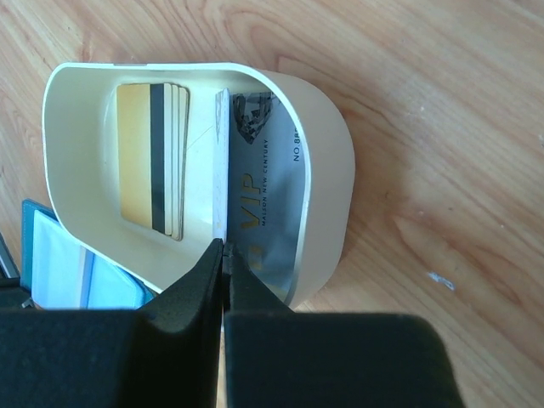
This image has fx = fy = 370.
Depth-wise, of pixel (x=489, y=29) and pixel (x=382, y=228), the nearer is pixel (x=489, y=29).
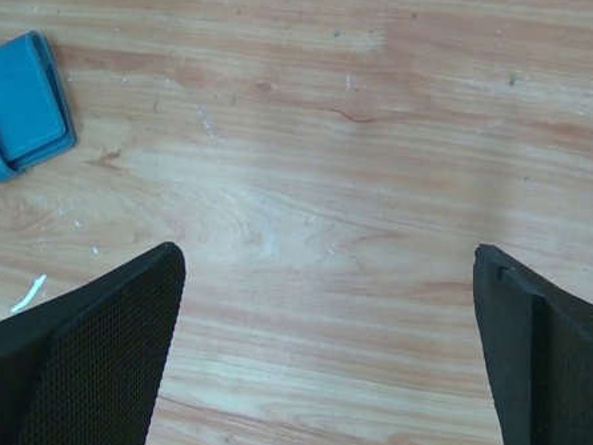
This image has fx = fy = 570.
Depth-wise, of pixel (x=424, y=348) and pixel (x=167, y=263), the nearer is pixel (x=167, y=263).
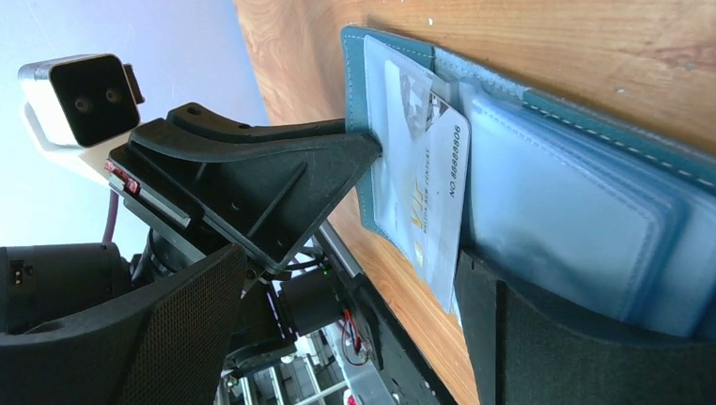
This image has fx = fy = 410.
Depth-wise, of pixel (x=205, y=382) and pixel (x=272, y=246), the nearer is pixel (x=205, y=382).
